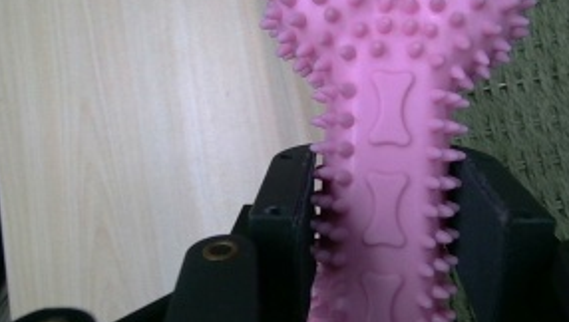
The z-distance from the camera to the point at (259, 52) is 0.290 m.
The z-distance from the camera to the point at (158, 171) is 0.298 m.
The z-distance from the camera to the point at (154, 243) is 0.294 m.
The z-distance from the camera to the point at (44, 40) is 0.326 m.
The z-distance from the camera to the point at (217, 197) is 0.288 m.
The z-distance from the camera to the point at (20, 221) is 0.316 m.
